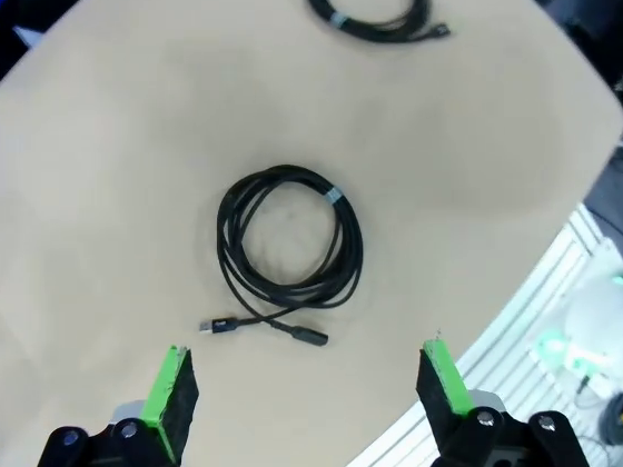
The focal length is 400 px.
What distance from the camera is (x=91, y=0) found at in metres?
0.376

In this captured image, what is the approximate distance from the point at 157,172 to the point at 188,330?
0.157 metres

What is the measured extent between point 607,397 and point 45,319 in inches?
34.07

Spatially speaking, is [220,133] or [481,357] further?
[481,357]

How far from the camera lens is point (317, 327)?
1.239 feet

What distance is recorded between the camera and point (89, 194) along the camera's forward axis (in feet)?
1.202

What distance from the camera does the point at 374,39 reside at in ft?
1.276

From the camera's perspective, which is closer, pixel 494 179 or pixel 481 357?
pixel 494 179

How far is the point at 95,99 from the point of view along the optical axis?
0.372 m

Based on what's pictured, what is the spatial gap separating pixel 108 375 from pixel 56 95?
1.020 feet

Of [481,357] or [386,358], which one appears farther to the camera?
[481,357]

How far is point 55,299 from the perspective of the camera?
1.172 ft

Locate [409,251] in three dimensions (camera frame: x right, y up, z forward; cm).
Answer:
(9.7, -1.8, 38.9)

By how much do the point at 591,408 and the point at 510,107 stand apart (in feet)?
1.783

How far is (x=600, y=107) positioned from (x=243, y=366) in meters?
0.545

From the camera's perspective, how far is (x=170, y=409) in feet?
0.348

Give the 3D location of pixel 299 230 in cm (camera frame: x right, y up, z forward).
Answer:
(-1.1, 0.3, 38.2)

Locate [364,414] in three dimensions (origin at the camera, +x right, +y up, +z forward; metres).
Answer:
(0.054, -0.182, 0.377)

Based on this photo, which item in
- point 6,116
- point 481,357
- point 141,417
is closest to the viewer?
point 141,417

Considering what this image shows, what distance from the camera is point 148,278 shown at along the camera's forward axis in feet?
1.205

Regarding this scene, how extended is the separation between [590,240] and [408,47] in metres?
0.451

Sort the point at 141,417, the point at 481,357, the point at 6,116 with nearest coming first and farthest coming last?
the point at 141,417
the point at 6,116
the point at 481,357

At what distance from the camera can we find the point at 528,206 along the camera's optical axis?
40.3 centimetres
